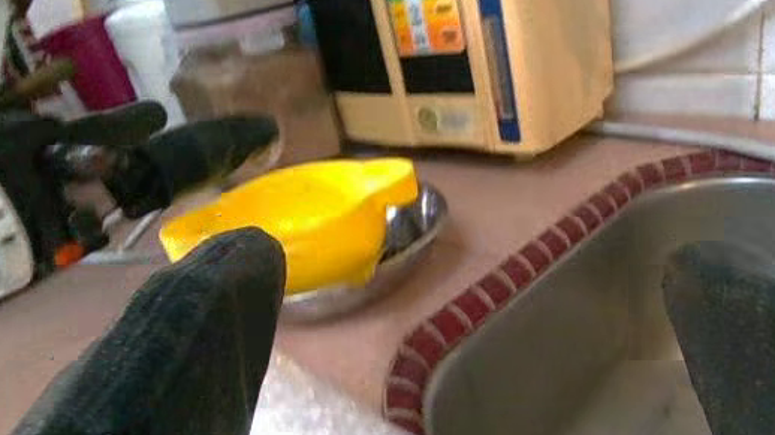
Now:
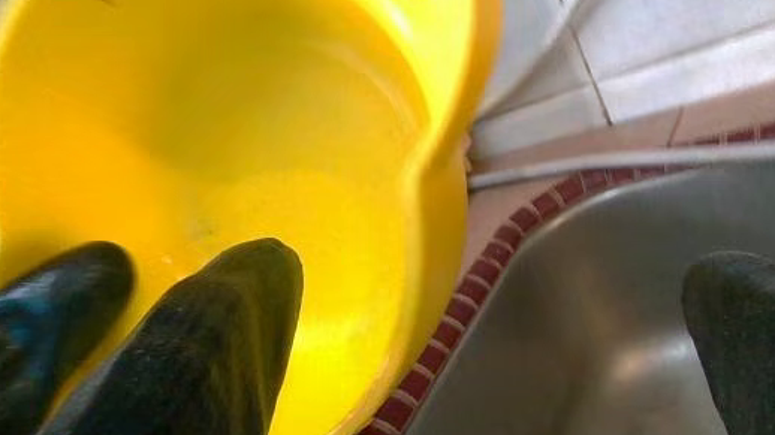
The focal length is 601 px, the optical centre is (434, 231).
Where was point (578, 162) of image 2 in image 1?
[717, 140]
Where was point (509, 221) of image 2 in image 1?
[634, 172]
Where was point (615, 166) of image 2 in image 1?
[755, 156]
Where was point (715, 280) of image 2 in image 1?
on the gripper
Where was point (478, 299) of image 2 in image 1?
[589, 226]
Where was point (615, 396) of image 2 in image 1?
[665, 364]
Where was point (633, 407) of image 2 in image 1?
[678, 379]
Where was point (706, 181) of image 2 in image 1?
out of view
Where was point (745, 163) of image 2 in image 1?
out of view
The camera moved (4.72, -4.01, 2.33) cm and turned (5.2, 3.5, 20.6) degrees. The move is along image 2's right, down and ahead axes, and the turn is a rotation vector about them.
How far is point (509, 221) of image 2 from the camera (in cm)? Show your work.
Same point in image 1: (634, 172)
Lens distortion: small
Without the rotation = (634, 172) rotated by (-5.2, -3.5, -20.6) degrees = (570, 168)
Shift in x = 570 - 509 = 61 px
Pixels from centre = 570 - 434 = 136 px
Depth = (focal length * move right - pixels from centre * move ahead) / shift = (601 * 4.72 - 136 * 2.33) / 61 = (2836.72 - 316.88) / 61 = 2519.84 / 61 = 41.3 cm
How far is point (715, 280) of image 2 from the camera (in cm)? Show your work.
Same point in image 1: it moves with the camera, so can't triangulate
Depth: about 9.2 cm
